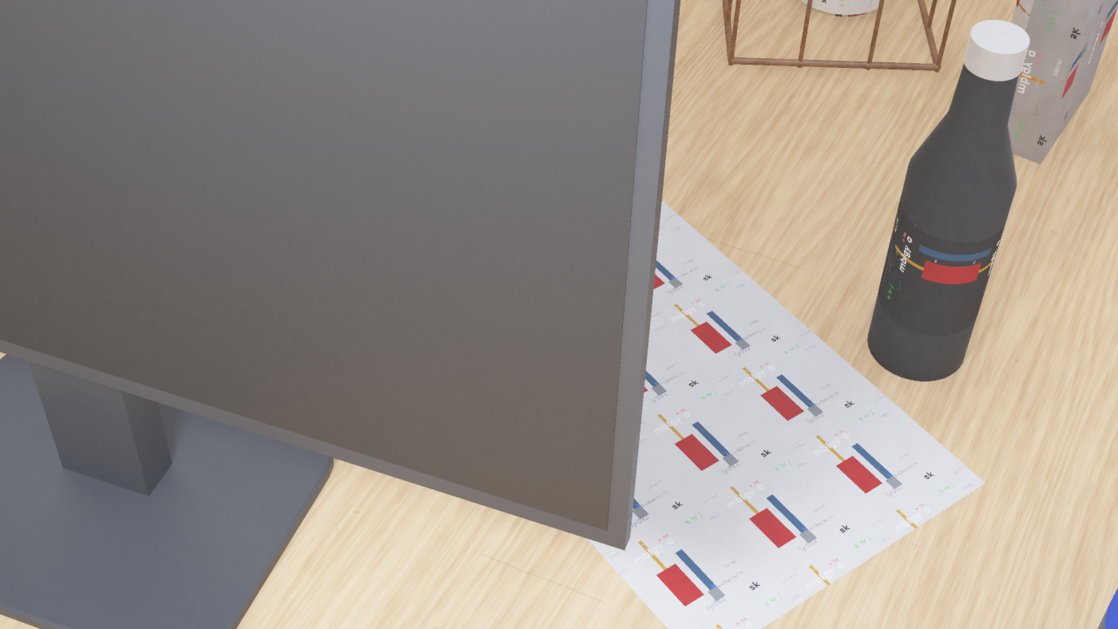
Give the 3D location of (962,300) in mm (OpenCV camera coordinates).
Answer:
(232, -8, 895)

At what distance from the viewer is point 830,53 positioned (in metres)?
1.177

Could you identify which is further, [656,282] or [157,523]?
[656,282]

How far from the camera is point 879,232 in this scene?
103.6 centimetres

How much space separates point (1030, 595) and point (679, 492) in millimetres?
197

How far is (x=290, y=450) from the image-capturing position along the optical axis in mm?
880

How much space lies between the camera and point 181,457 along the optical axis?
0.874 meters

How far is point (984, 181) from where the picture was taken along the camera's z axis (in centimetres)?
83.7

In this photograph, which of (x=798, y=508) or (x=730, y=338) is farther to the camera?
(x=730, y=338)

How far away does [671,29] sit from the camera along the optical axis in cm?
50.9

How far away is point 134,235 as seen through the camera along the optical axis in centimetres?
68.5

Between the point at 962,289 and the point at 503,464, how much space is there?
0.327 metres

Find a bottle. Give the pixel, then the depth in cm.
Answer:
(951, 216), 84.9 cm

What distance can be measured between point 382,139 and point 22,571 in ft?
1.223

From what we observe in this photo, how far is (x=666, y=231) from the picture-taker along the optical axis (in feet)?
3.383

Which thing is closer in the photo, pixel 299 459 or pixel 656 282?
pixel 299 459

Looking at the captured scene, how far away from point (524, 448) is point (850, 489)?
0.269 meters

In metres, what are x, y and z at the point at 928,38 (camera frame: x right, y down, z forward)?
(0.282, -0.210, 1.185)
